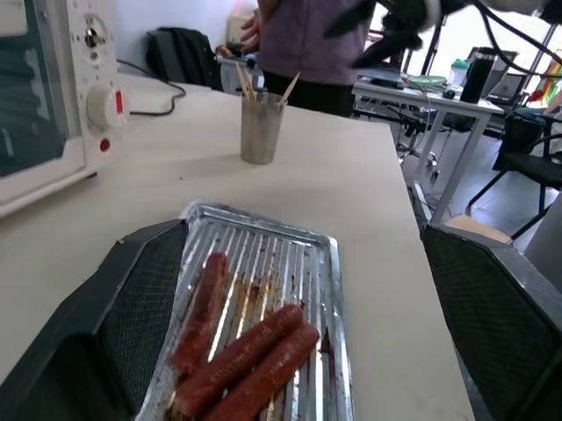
Input: How far does the person at (303, 44) lie from the point of view of this shot? (Unit: cm)
Output: 97.3 cm
Input: need distance the person at (303, 44) to the sausage at (235, 353)
(Unit: cm)
Output: 96.2 cm
Input: Distance of the sausage at (235, 353) from the lens? (Unit: cm)
Output: 19.4 cm
Input: Compute the depth of the point at (275, 244) in camera coordinates. (Unit: cm)
Output: 31.0 cm
